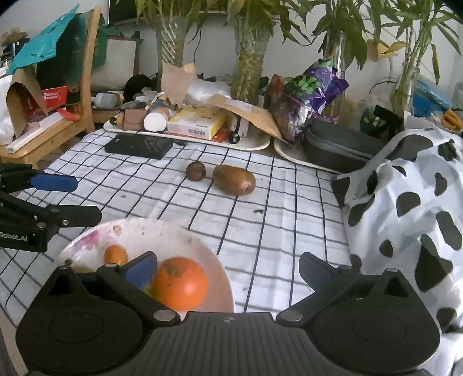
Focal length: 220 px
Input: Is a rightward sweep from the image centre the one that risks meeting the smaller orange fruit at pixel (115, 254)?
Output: No.
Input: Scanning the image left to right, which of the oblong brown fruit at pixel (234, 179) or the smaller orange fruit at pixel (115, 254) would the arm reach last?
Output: The oblong brown fruit.
